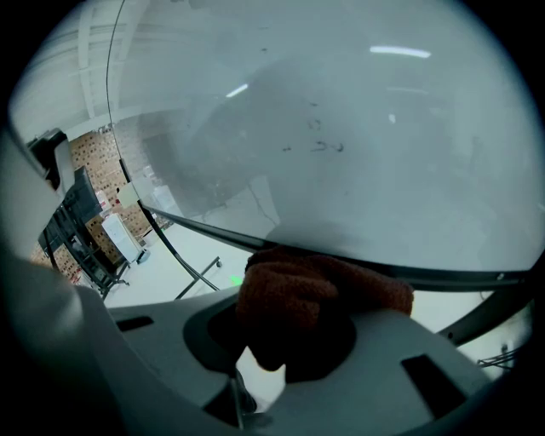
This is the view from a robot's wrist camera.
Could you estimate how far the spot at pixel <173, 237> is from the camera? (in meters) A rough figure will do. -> 1.9 metres
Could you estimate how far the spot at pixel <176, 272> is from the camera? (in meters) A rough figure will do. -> 1.3 metres
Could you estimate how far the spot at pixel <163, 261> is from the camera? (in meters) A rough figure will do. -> 1.5 metres
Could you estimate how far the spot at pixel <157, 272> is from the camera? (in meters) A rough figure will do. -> 1.3 metres
